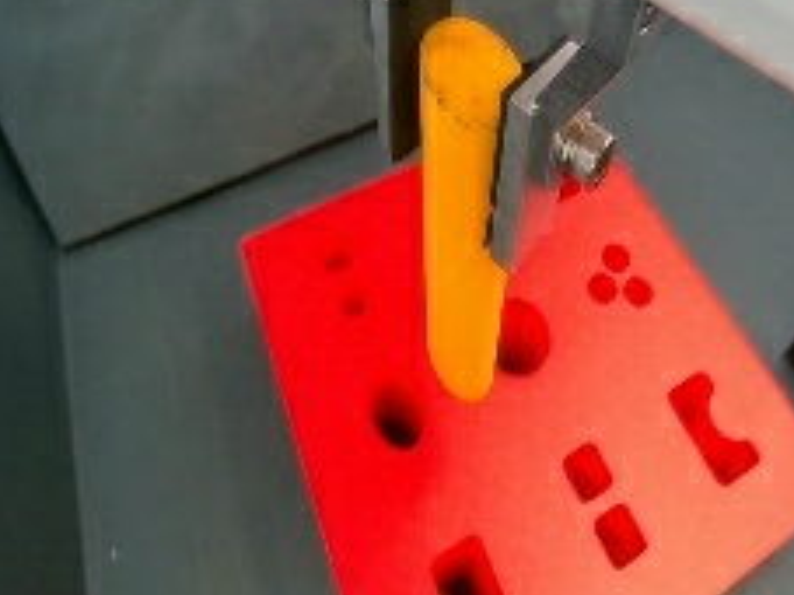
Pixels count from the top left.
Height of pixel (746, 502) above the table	5.0 centimetres.
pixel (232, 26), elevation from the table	6.3 centimetres.
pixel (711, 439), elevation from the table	4.3 centimetres.
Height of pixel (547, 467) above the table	5.0 centimetres.
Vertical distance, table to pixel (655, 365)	5.0 centimetres.
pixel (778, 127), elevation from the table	0.0 centimetres.
